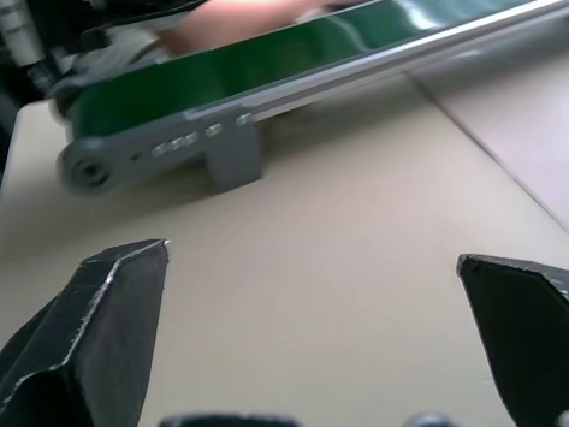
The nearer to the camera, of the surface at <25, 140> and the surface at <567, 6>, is the surface at <567, 6>.
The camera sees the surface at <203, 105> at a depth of 321 mm.
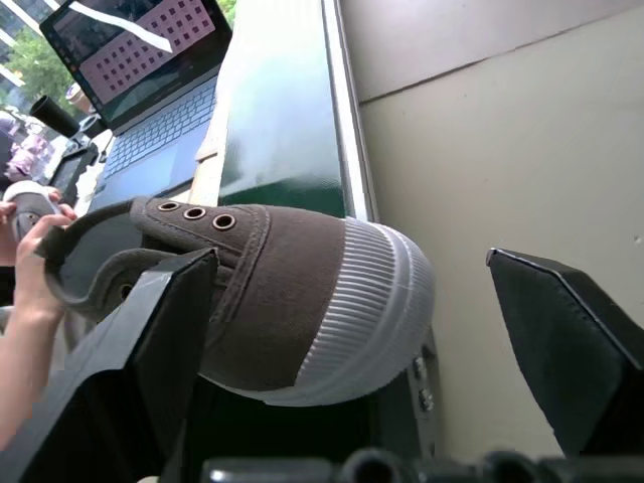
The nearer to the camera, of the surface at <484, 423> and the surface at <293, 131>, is the surface at <484, 423>.
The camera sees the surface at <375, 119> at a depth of 295 mm.
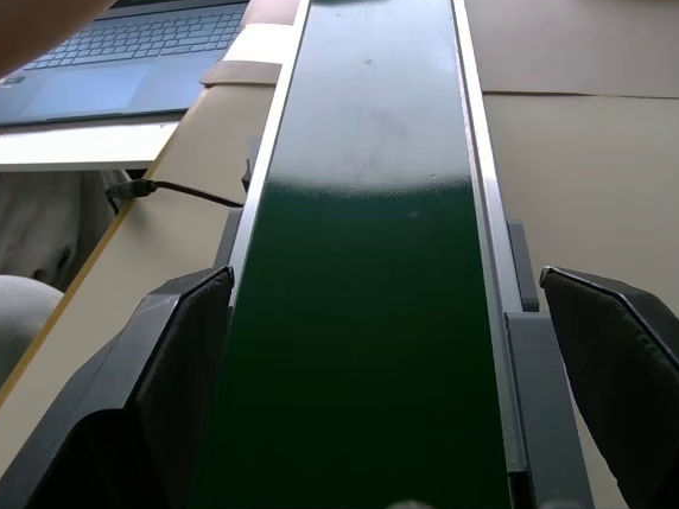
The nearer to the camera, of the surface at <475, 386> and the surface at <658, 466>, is the surface at <658, 466>.
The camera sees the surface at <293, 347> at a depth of 131 mm.
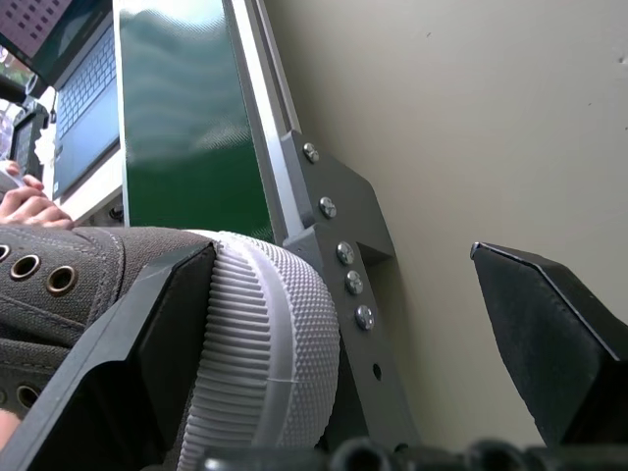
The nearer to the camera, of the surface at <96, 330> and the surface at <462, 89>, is the surface at <96, 330>.
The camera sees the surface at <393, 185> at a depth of 171 mm.
